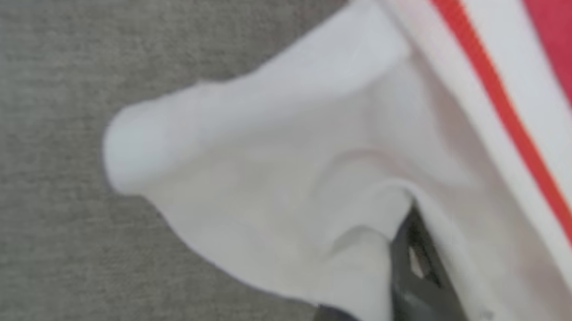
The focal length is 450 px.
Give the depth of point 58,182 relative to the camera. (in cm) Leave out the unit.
10.8

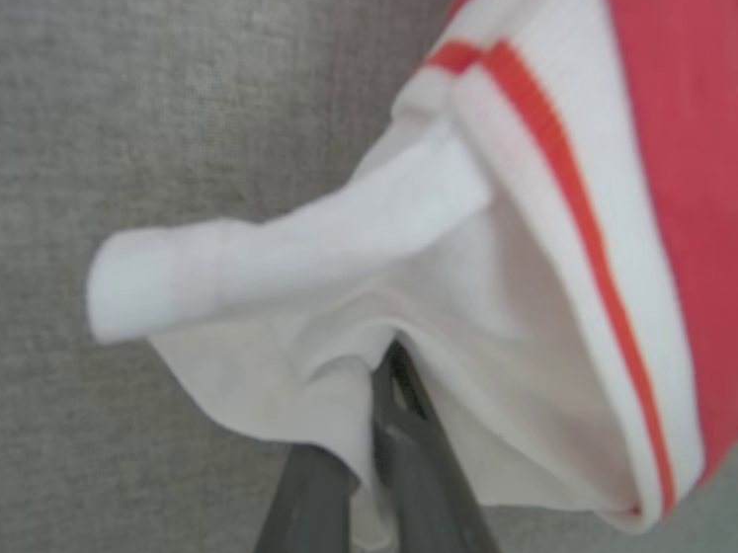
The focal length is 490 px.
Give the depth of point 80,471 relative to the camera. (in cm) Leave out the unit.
8.5

